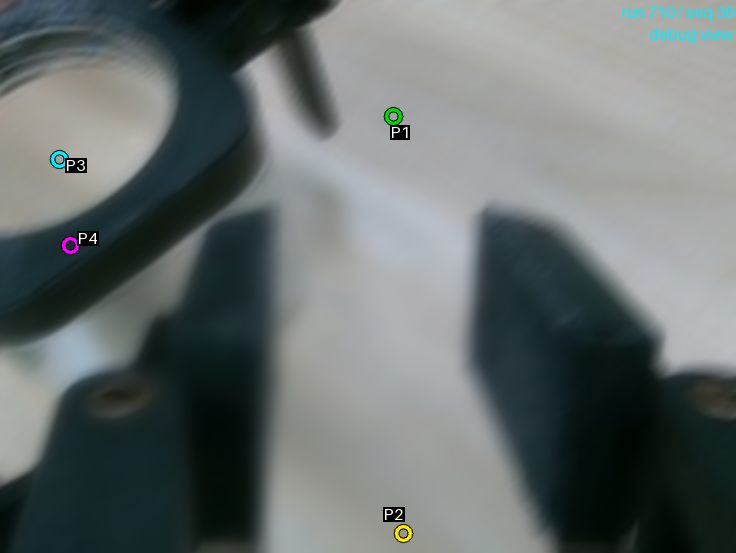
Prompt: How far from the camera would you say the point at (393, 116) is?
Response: 25.2 cm

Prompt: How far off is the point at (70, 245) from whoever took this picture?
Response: 13.8 cm

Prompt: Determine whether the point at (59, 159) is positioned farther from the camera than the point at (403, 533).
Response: yes

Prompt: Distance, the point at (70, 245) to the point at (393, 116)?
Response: 13.8 cm

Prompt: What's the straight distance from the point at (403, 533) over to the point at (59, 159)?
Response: 16.1 cm

